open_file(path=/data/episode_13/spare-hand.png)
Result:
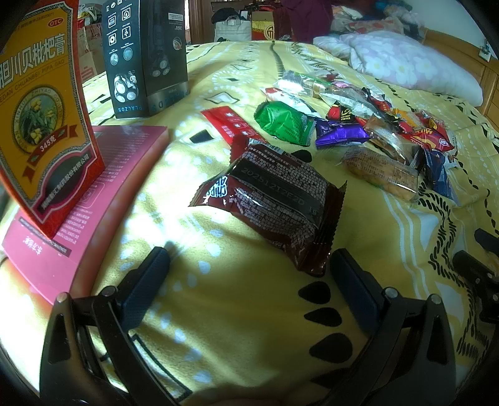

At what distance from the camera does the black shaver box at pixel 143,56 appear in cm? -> Approximately 15.4 centimeters.
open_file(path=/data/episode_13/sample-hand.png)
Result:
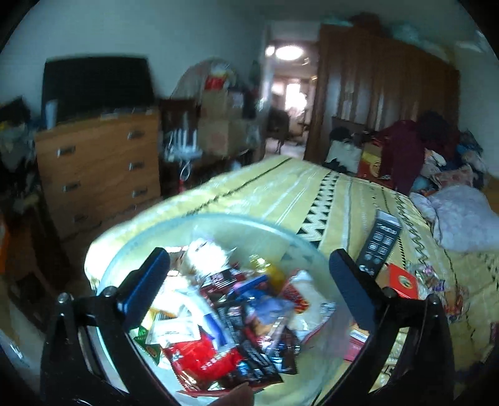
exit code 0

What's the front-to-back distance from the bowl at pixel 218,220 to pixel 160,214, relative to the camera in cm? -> Approximately 17.9 centimeters.
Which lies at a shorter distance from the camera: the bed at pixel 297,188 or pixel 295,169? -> The bed at pixel 297,188.
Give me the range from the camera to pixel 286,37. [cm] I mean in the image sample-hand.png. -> Approximately 209.2 centimeters.
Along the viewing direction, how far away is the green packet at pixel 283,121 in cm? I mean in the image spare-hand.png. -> Approximately 18.1 centimeters.
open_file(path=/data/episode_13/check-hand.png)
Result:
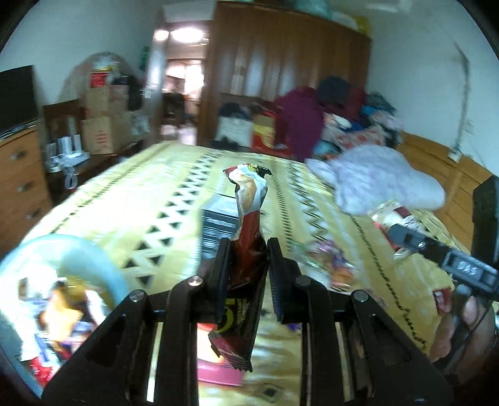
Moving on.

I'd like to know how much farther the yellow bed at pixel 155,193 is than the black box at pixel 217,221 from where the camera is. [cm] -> Approximately 33.2 centimeters.
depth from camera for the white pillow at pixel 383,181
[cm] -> Approximately 79.9 centimeters.
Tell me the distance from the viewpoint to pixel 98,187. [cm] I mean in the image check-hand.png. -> Approximately 60.4 centimeters.
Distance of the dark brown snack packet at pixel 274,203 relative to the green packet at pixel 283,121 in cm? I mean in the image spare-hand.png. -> Approximately 10.8 centimeters.
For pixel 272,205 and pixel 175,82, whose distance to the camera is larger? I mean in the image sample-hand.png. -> Pixel 175,82.
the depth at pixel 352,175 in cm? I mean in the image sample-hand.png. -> Approximately 169.9 centimeters.
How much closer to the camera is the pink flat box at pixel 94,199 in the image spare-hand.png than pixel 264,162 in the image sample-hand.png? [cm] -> 107.0 centimeters.
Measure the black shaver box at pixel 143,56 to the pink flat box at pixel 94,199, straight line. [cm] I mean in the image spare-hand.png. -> Approximately 17.4 centimeters.
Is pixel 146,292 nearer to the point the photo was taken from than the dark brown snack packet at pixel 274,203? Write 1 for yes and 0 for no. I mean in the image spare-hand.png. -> 1
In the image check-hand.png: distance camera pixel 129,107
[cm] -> Approximately 151.1 centimeters.
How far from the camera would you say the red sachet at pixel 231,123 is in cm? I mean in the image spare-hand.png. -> Approximately 20.2 centimeters.
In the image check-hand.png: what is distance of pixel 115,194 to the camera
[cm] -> Approximately 59.4 centimeters.
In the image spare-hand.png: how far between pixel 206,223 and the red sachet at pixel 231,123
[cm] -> Approximately 12.9 centimeters.
